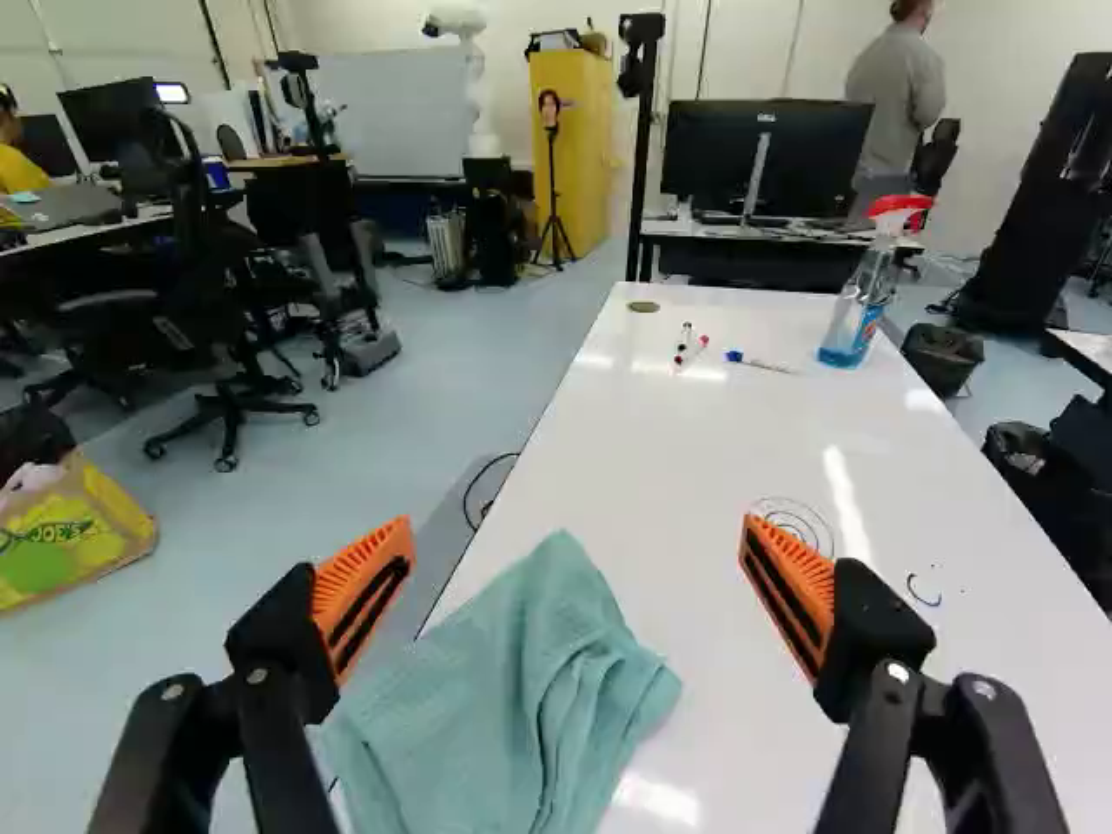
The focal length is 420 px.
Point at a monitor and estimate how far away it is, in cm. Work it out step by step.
Location: (817, 138)
Endpoints: (665, 152), (856, 161)
Size in pixels = √((856 - 665)² + (161 - 152)²) = 191 px
Actual size ≈ 73.6 cm
Depth = focal length × actual size / size in pixels = 420 × 73.6 / 191 = 161.8 cm
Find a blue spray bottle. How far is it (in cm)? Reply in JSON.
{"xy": [866, 294], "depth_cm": 67.5}
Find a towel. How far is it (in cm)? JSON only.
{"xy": [504, 725], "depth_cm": 27.8}
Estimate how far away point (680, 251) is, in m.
1.785
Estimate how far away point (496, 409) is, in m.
2.047
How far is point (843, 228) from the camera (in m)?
1.818
